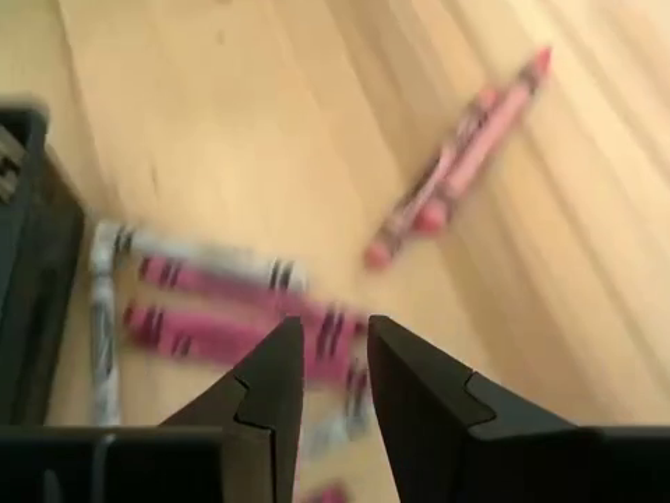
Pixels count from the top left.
Prompt: Range to the spot at pixel (574, 31) (centimetres)? Answer in JSON.
Response: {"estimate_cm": 19.7}

Prompt: Pick the farther one: the spot at pixel (447, 390) or the spot at pixel (282, 236). Answer in JSON.
Response: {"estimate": "spot at pixel (282, 236)"}

Prompt: For the log: distance between the spot at pixel (522, 95) and the spot at pixel (265, 113) (centimetres)? Answer in JSON.
Response: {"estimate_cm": 10.3}

